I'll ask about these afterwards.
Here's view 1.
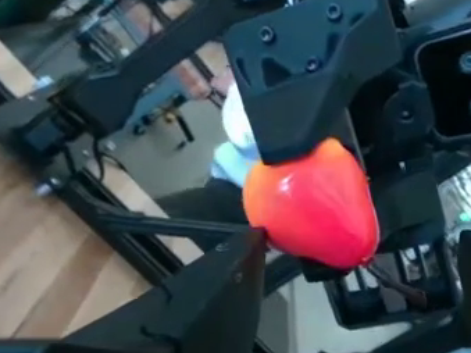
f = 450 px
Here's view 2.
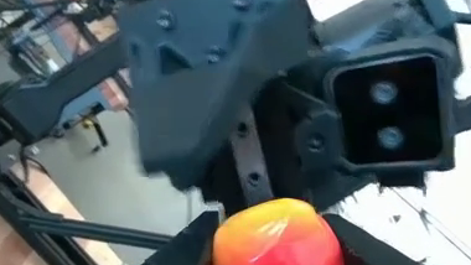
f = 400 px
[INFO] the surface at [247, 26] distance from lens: 13 cm
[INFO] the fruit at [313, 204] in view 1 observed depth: 10 cm
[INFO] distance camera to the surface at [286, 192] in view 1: 11 cm
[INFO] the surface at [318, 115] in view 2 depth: 15 cm
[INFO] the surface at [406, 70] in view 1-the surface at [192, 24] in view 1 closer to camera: The surface at [406, 70] in view 1
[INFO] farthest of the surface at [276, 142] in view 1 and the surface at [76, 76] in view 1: The surface at [76, 76] in view 1
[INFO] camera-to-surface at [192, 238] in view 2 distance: 8 cm
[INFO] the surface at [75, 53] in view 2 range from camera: 152 cm
